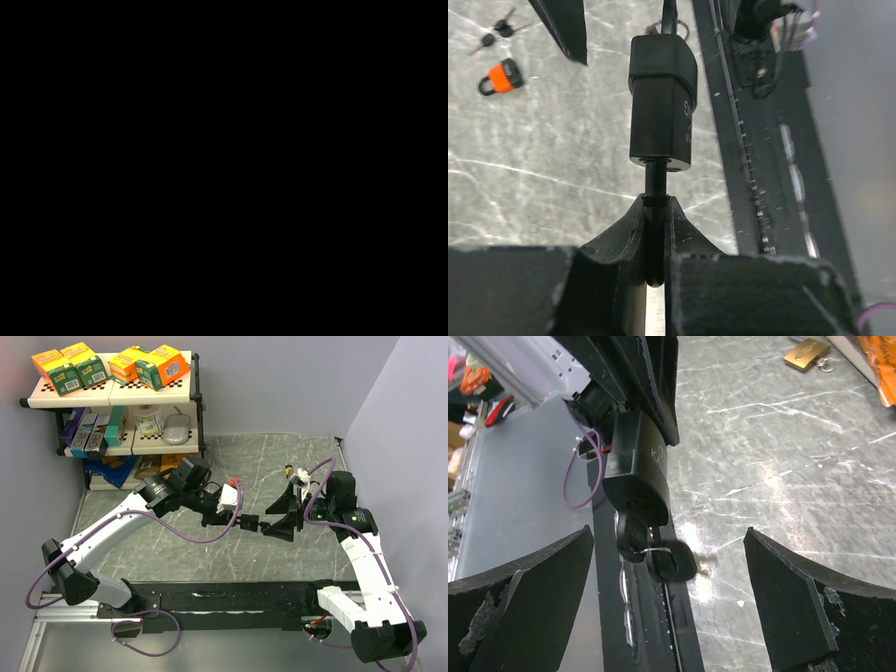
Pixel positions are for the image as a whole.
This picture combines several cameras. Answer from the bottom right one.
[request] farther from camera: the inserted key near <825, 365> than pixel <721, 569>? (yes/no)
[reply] Yes.
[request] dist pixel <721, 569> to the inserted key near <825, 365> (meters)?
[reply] About 0.421 m.
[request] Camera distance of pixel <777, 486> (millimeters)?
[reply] About 441 mm.
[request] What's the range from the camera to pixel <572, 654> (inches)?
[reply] About 17.3 in.
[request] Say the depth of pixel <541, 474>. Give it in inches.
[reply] About 26.2 in.
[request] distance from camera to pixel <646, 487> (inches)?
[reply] About 5.3 in.
